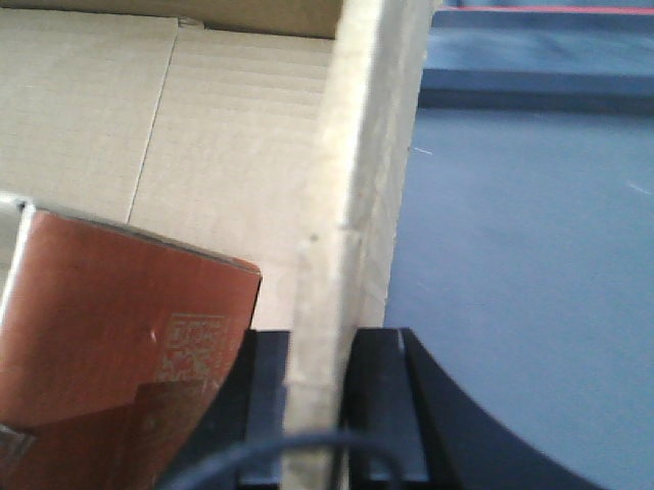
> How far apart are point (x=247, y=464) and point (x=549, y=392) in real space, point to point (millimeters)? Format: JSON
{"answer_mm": 531}
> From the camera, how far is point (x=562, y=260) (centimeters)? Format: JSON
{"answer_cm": 63.1}
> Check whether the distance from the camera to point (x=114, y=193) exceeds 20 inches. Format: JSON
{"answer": false}
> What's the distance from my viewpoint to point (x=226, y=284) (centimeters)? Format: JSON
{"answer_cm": 21.8}
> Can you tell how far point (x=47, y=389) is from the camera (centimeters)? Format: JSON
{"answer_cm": 13.1}
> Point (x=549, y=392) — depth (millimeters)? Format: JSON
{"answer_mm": 529}
